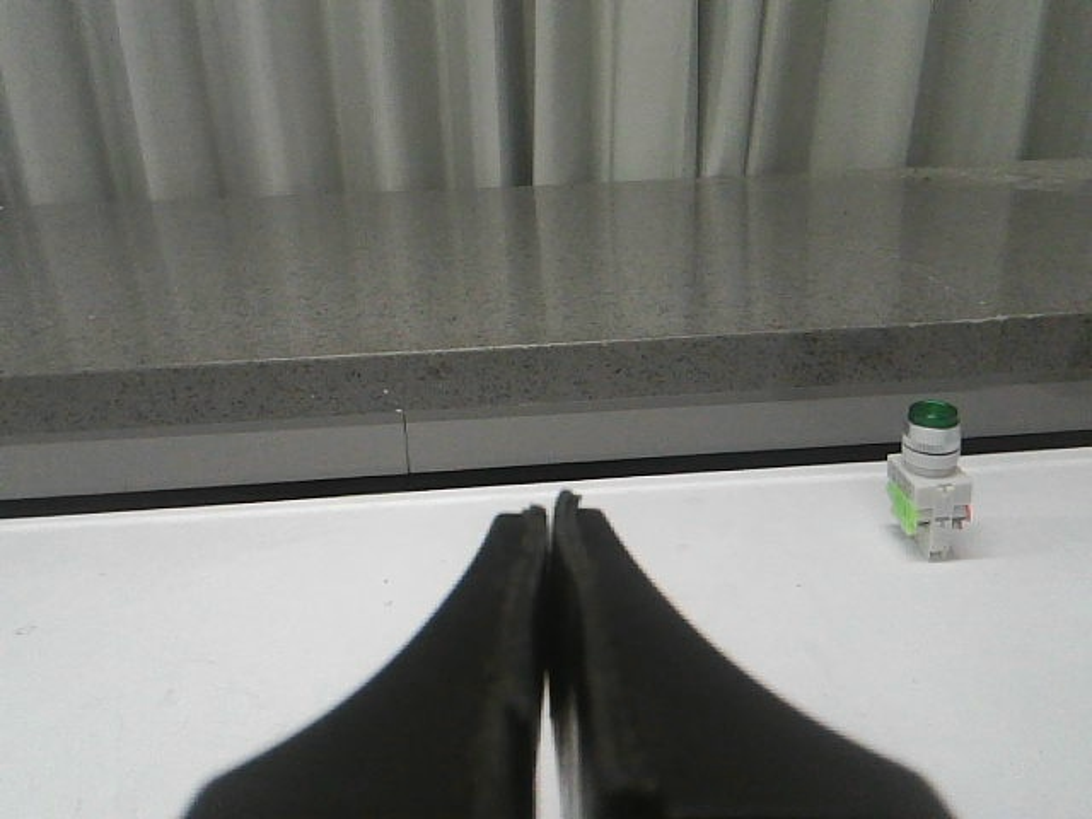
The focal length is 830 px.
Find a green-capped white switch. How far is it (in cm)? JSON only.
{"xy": [930, 482], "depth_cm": 43.2}
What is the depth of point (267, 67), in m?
1.012
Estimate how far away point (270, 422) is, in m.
0.519
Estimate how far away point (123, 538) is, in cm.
50.2
